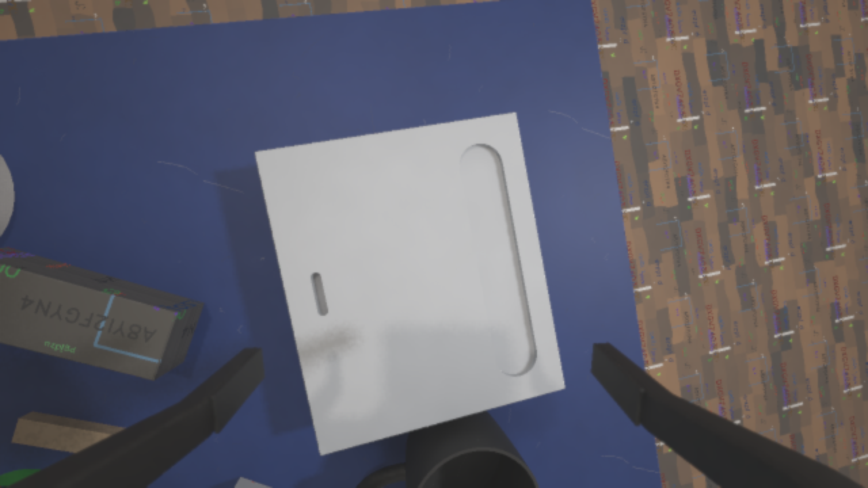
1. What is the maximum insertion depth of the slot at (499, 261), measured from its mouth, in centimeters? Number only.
0.4
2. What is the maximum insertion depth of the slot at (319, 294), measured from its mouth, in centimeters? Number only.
0.7
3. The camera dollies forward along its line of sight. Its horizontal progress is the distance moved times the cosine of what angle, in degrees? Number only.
81
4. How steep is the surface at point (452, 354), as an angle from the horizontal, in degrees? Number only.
0
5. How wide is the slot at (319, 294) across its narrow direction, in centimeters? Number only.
0.6
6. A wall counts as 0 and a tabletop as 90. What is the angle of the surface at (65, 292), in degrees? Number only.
89
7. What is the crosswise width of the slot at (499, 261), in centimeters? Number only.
2.6
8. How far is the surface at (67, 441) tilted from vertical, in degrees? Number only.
90
